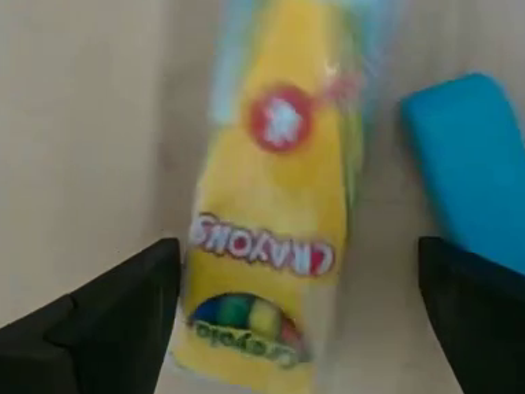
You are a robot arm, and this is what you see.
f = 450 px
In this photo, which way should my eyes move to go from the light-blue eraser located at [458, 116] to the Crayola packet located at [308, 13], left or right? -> Left.
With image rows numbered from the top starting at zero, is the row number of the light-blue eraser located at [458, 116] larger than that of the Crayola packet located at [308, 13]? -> Yes.
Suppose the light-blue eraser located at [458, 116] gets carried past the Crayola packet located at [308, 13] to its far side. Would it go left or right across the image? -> Left.
